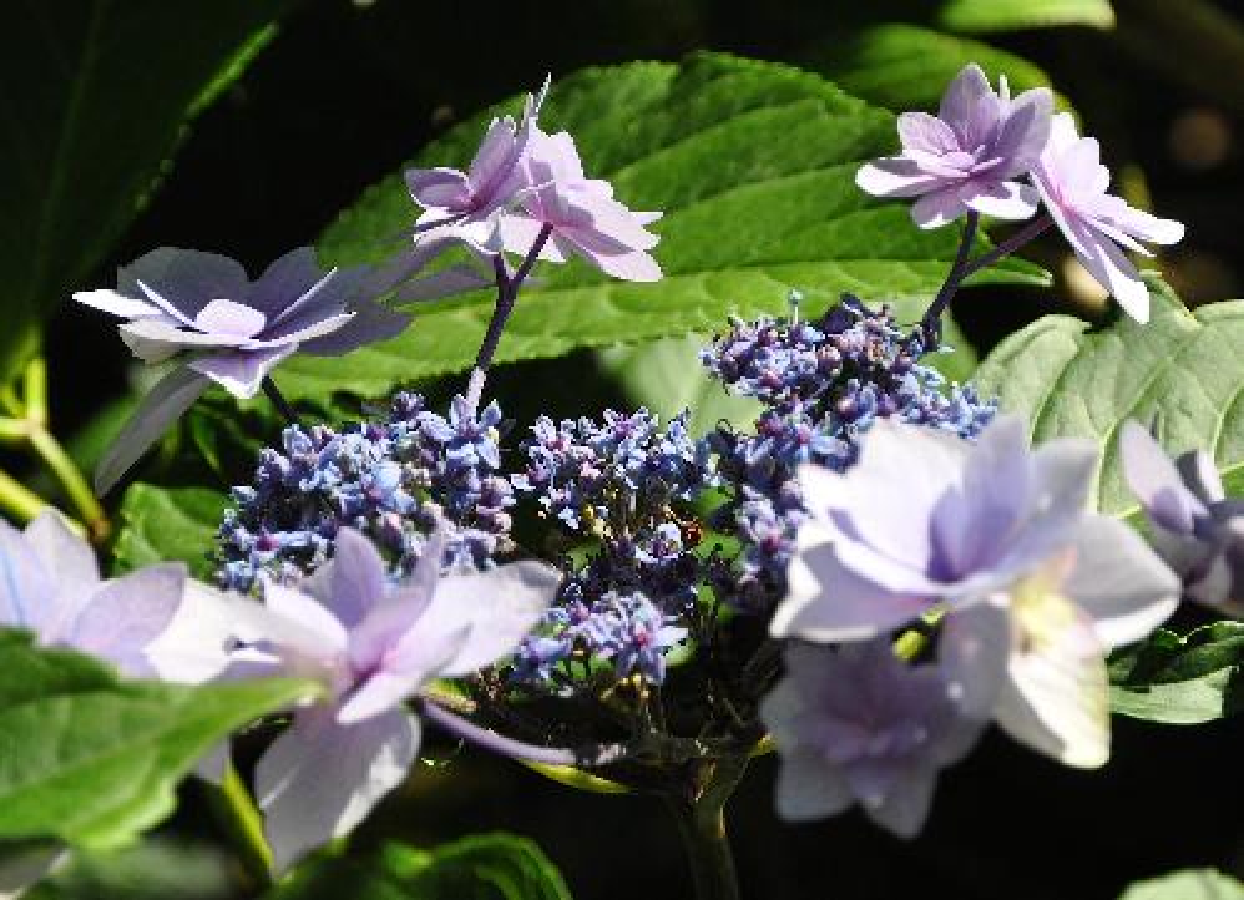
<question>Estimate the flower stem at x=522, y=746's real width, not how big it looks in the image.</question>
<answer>2 mm</answer>
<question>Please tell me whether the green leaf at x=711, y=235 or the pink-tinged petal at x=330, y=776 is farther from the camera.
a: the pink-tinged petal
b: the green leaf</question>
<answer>b: the green leaf</answer>
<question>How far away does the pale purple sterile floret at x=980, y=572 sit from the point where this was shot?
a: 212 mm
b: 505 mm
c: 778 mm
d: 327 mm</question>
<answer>d: 327 mm</answer>
